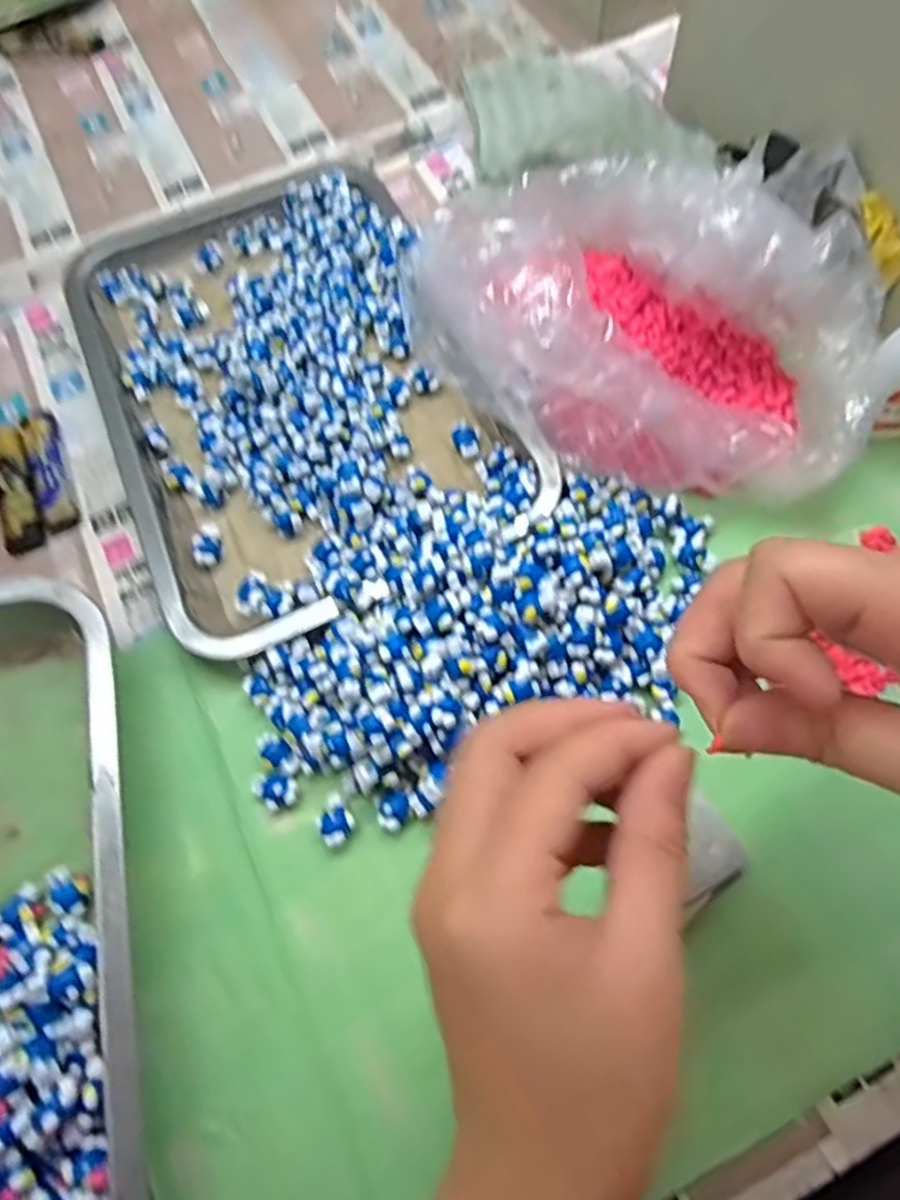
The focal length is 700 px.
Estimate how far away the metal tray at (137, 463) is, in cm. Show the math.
Edges: (139, 222), (335, 619)
Real span: about 25.7 cm
Span in the image = sqrt((335 - 139)^2 + (619 - 222)^2) = 443 px
Distance = focal length * real span / span in the image = 700 * 25.7 / 443 = 40.6 cm
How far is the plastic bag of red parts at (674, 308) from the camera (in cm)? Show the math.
Edges: (406, 317), (879, 317)
Real span: about 24.8 cm
Span in the image = 879 - 406 = 473 px
Distance = focal length * real span / span in the image = 700 * 24.8 / 473 = 36.7 cm
